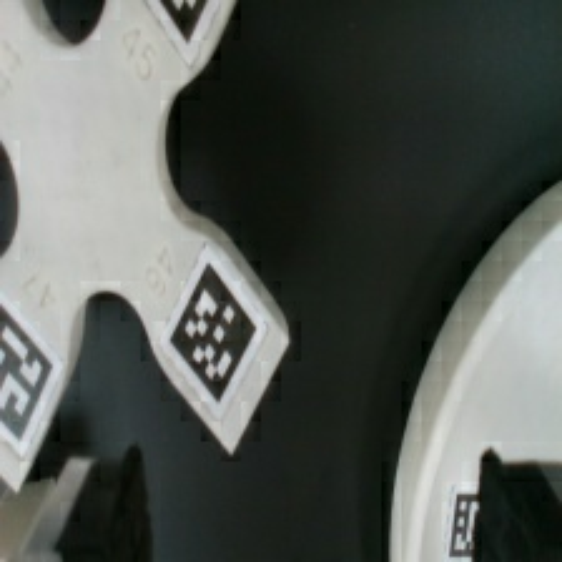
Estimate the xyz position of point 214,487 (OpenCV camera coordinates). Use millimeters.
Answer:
(-32, 54, 179)

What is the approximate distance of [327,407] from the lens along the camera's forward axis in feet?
0.578

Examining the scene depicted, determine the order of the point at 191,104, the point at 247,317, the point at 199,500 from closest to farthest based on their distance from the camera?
the point at 247,317
the point at 191,104
the point at 199,500

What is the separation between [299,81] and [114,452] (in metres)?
0.118

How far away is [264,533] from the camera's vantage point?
0.185 metres

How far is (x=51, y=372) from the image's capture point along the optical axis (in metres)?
0.126

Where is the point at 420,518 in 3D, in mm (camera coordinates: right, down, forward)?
(57, 58, 169)

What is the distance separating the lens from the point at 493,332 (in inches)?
6.13

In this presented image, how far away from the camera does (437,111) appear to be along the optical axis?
157 mm

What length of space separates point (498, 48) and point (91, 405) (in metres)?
0.183

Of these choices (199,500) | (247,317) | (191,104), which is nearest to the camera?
(247,317)

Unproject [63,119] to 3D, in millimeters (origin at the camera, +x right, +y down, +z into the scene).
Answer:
(-63, -25, 113)

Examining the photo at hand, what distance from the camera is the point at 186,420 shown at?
0.172 m

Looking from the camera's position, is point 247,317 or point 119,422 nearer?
point 247,317

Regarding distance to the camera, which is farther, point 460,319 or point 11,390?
point 460,319

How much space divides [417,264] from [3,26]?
15.0 cm

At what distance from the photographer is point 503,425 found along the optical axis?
0.180 meters

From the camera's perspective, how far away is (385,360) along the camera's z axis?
0.174 meters

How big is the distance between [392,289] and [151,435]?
11.0 centimetres

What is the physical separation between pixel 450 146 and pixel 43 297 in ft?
0.489

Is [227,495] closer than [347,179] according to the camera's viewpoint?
No

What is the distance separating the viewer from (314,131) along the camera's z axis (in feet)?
0.510
